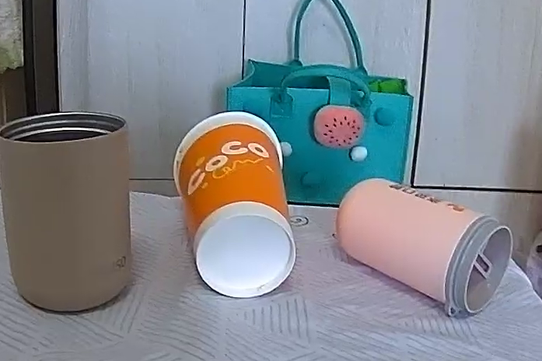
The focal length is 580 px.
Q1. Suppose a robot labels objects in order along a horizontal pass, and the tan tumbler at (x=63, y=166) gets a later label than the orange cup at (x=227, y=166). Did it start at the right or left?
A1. Right

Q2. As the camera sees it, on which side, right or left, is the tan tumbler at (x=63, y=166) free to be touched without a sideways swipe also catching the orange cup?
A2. Left

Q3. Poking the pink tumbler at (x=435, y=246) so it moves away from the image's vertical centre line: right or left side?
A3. Left

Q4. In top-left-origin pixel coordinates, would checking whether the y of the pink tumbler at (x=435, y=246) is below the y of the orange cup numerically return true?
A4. No

